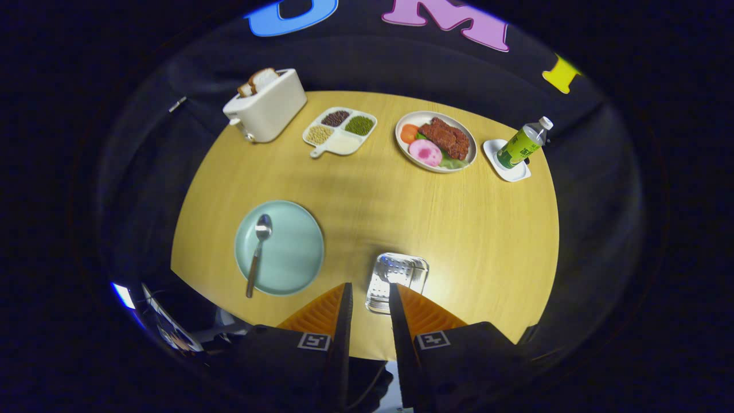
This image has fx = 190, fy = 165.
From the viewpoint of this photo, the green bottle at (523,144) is 273 mm away.
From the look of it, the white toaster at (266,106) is 329 mm from the camera.
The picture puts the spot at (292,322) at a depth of 84 mm.
